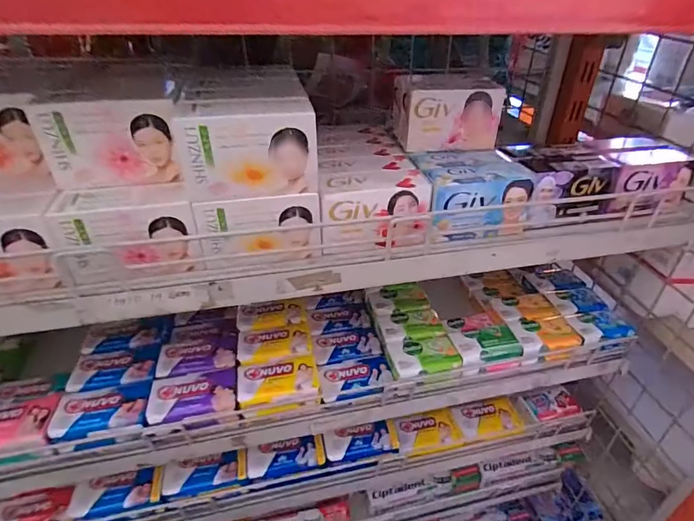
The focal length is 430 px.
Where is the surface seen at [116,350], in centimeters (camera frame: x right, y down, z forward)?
(-26.1, 10.4, 50.2)

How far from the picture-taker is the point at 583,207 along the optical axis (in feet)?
1.321

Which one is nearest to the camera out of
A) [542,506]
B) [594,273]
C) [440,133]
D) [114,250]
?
[114,250]

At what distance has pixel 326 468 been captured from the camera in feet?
1.741

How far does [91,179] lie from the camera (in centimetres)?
33.7

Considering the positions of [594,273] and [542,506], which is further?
[542,506]

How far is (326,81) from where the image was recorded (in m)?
0.532

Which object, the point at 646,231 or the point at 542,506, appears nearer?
the point at 646,231

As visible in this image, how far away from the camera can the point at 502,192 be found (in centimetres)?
36.6

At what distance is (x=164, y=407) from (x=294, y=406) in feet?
0.410

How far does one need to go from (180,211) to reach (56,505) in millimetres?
428

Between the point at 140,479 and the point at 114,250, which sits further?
the point at 140,479

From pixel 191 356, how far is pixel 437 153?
33.9 centimetres

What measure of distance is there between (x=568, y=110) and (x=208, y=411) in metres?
0.598

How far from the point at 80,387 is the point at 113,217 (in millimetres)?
236

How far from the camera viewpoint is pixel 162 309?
34.0cm

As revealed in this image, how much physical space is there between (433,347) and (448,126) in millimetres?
246

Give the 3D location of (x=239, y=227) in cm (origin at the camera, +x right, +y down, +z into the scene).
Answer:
(-8.2, -2.5, 33.7)

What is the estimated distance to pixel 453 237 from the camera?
384mm

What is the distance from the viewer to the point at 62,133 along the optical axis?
314mm

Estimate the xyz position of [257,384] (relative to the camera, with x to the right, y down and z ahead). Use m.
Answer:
(-0.090, 0.129, 0.444)

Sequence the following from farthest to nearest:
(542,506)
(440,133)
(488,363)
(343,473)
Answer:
(542,506) > (343,473) > (488,363) > (440,133)

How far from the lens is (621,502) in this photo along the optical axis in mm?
642
